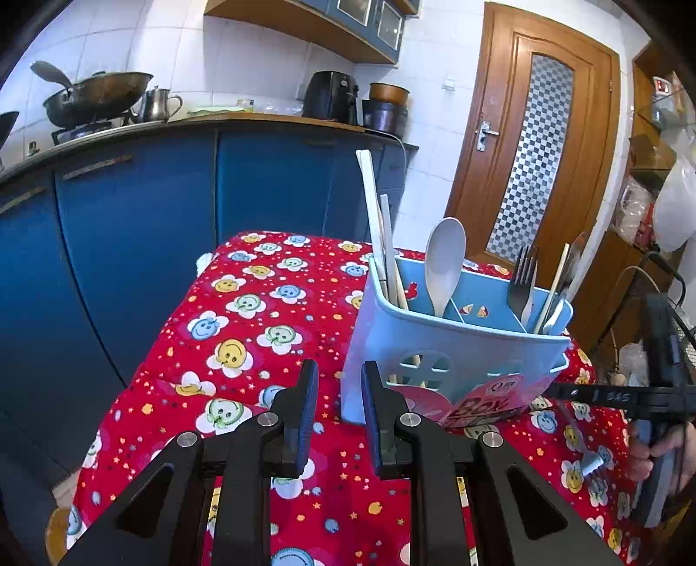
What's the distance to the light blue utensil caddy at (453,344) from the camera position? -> 13.2 cm.
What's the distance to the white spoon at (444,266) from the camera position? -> 16.3 cm.
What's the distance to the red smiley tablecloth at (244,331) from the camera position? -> 24.0 cm.
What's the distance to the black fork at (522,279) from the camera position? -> 17.5 cm.
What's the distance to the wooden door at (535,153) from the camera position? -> 98.7 cm.
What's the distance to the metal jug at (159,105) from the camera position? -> 55.3 cm.
